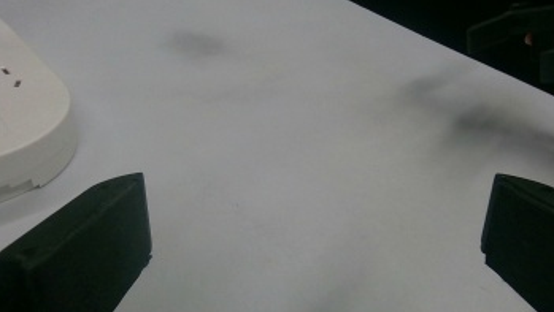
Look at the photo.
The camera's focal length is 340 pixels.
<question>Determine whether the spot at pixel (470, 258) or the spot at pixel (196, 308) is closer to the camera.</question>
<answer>The spot at pixel (196, 308)</answer>
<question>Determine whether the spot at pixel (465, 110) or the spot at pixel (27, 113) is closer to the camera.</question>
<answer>The spot at pixel (27, 113)</answer>
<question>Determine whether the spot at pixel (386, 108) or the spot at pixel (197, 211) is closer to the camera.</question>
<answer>The spot at pixel (197, 211)</answer>
